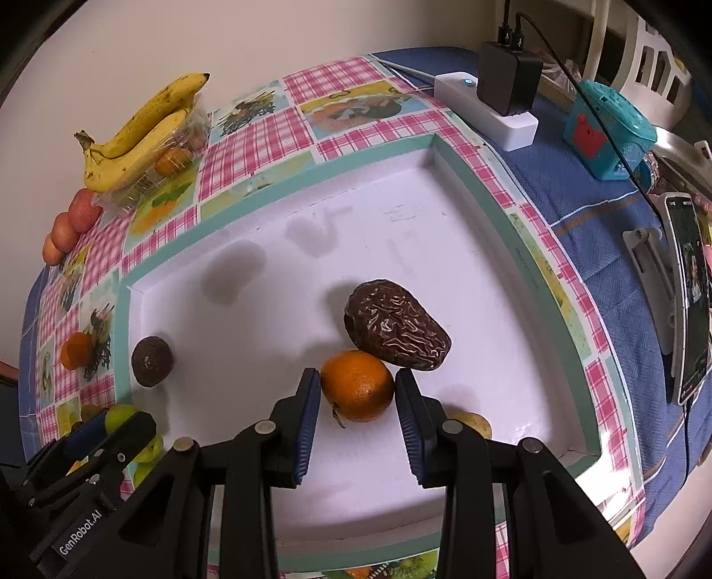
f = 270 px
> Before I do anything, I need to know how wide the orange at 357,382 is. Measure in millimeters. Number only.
29
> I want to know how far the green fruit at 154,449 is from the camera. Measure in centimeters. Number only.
12.3
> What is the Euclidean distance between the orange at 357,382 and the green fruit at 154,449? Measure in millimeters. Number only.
144
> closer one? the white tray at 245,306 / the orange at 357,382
orange
